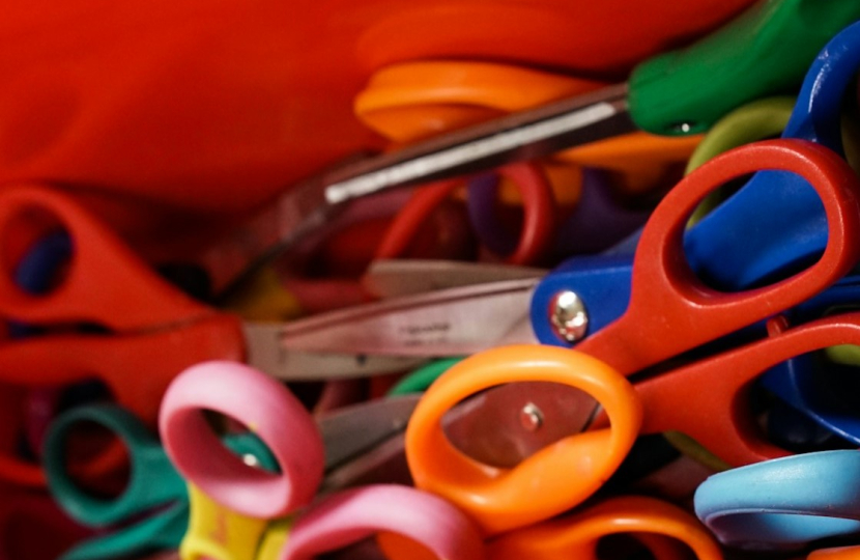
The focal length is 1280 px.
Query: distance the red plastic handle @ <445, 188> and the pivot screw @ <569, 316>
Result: 2.2 inches.
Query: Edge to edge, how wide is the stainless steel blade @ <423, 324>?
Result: 0.5 inches.
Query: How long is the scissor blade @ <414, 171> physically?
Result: 4.0 inches.
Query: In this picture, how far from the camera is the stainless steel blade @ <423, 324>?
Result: 10.7 inches.
